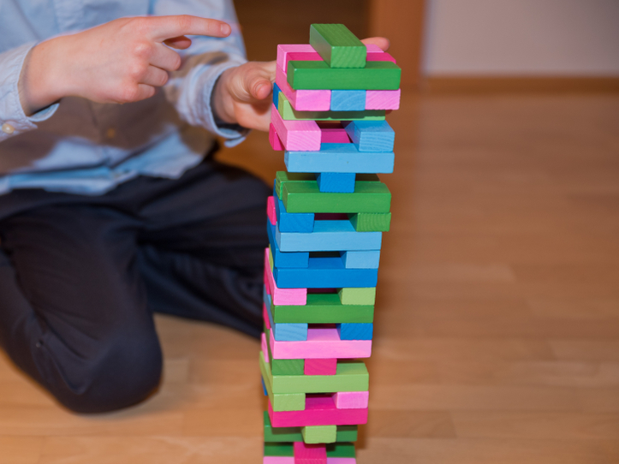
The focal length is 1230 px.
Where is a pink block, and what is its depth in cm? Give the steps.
Position in the image: (320, 346)
Endpoints: (270, 346), (370, 346)
Apparent span = 370 - 270 = 100 px
Physical span: about 7.3 cm
Depth = focal length * physical span / apparent span = 1230 * 7.3 / 100 = 89.8 cm
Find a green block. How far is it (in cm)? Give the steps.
Position in the image: (334, 200)
Endpoints: (278, 195), (390, 199)
Apparent span = sqrt((390 - 278)^2 + (199 - 195)^2) = 112 px
Physical span: about 7.8 cm
Depth = focal length * physical span / apparent span = 1230 * 7.8 / 112 = 85.7 cm
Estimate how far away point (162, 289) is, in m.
1.268
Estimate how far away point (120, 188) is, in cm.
119.3
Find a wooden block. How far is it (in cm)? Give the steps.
Position in the image: (342, 76)
Endpoints: (287, 75), (399, 77)
Apparent span = sqrt((399 - 287)^2 + (77 - 75)^2) = 112 px
Physical span: about 7.5 cm
Depth = focal length * physical span / apparent span = 1230 * 7.5 / 112 = 82.4 cm
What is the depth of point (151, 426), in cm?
108.8
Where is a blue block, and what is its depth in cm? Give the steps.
Position in the image: (328, 238)
Endpoints: (275, 239), (381, 237)
Apparent span = sqrt((381 - 275)^2 + (239 - 237)^2) = 106 px
Physical span: about 7.5 cm
Depth = focal length * physical span / apparent span = 1230 * 7.5 / 106 = 87.0 cm
